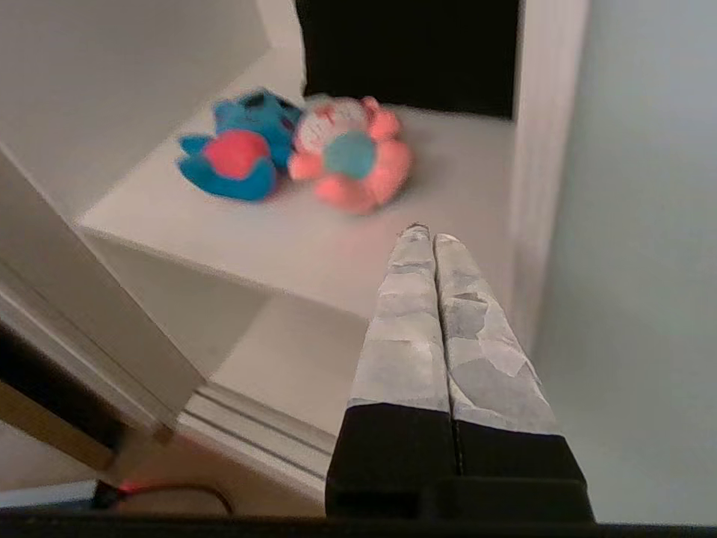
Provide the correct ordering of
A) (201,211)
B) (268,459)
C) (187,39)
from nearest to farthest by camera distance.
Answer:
1. (201,211)
2. (187,39)
3. (268,459)

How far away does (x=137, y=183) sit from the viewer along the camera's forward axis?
2.311 ft

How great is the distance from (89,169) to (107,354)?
0.308 m

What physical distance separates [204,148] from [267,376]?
0.550m

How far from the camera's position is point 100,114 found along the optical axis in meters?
0.667

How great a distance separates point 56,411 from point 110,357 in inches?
8.26

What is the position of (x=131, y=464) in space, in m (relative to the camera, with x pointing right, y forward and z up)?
(-0.476, 1.024, -0.410)

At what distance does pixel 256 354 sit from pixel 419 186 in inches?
24.32

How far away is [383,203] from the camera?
1.929 feet

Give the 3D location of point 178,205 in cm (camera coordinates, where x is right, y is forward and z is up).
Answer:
(-24.0, 65.4, 8.4)

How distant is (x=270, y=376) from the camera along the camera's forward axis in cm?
101.5

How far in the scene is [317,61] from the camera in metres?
0.710

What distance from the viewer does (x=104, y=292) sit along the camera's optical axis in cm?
77.0

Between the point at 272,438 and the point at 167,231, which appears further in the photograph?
the point at 272,438

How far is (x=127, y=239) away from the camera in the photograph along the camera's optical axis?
2.069 feet

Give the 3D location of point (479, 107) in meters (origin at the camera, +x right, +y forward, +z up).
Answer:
(0.165, 0.644, 0.219)

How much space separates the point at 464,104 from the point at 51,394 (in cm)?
89.7

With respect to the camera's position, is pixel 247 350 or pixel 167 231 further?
pixel 247 350

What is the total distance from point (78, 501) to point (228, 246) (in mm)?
690

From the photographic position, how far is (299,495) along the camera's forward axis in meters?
0.918

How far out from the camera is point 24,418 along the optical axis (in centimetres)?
83.5

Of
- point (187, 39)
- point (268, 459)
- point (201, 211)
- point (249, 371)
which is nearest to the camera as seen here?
point (201, 211)
